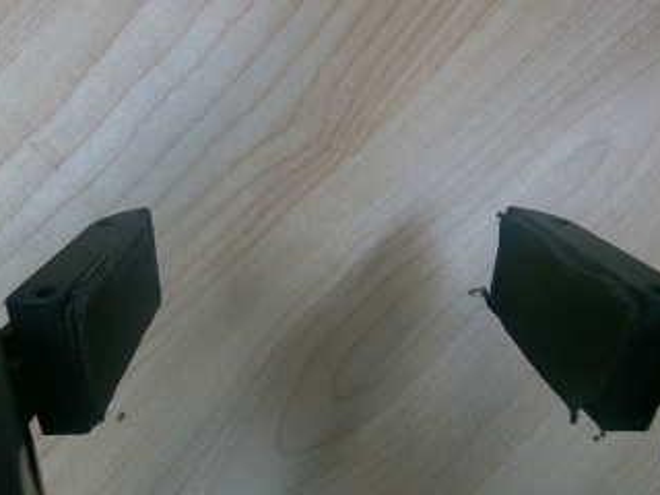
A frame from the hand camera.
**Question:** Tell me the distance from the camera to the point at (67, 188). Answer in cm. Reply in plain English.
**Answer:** The point at (67, 188) sits 12.0 centimetres from the camera.

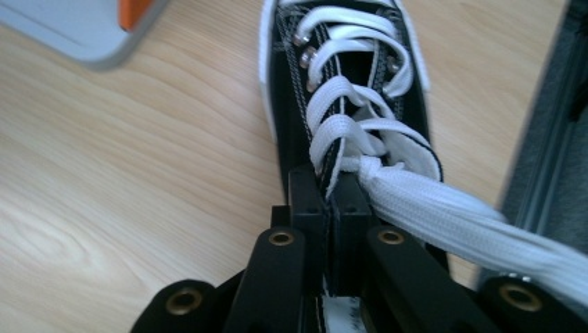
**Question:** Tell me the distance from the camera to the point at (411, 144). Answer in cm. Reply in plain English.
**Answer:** The point at (411, 144) sits 11.3 centimetres from the camera.

